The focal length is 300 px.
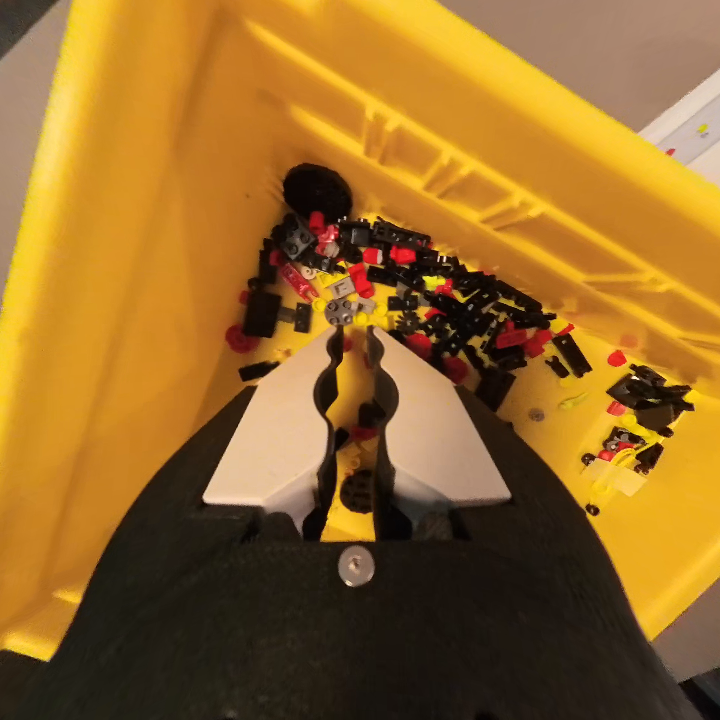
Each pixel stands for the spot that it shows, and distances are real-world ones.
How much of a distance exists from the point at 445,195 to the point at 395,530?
179 mm

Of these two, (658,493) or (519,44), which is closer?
(519,44)

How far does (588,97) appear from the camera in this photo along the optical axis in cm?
14.3

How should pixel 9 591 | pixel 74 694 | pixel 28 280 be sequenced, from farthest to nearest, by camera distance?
pixel 9 591 > pixel 28 280 > pixel 74 694

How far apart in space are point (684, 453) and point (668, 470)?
0.49 inches

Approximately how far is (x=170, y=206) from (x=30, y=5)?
0.152m

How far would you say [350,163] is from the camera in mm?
113

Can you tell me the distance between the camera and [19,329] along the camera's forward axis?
67 millimetres

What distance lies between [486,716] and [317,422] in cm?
5.9

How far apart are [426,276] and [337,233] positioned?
0.050m

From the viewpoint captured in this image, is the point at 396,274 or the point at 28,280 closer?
the point at 28,280

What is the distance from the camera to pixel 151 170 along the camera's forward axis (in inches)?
2.94

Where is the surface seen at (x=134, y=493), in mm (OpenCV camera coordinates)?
(-111, 66, 149)

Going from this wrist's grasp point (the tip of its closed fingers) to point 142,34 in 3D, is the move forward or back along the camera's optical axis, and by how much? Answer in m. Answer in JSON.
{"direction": "back", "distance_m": 0.095}

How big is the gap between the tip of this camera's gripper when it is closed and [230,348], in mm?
75

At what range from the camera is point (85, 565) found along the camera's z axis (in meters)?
0.128

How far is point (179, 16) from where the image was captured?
0.061 m

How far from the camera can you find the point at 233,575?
0.049 meters

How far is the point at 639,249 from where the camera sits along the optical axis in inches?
3.10

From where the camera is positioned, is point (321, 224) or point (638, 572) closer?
point (321, 224)

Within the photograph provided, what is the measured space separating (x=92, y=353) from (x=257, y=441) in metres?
0.057

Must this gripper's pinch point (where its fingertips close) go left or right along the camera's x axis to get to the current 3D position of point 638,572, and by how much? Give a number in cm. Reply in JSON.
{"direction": "right", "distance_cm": 15.6}

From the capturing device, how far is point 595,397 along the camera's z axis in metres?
0.178

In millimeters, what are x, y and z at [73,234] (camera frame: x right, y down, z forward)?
(-62, -27, 66)

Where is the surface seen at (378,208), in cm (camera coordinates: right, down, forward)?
(0.9, -7.1, 14.2)

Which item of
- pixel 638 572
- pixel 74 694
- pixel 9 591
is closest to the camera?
pixel 74 694

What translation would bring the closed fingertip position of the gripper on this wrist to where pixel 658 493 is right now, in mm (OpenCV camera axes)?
(175, 94, 25)
